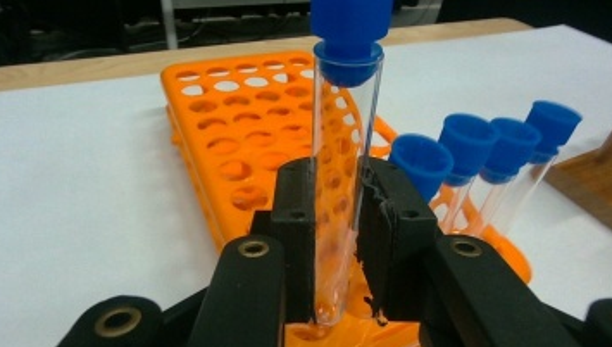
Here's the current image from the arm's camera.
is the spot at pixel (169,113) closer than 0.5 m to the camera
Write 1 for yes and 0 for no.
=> 1
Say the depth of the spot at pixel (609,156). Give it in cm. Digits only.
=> 30
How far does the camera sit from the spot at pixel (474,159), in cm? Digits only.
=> 11
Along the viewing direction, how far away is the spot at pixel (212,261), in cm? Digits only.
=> 21
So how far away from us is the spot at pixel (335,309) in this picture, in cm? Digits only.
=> 10
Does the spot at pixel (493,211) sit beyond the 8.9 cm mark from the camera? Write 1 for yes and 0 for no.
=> 1
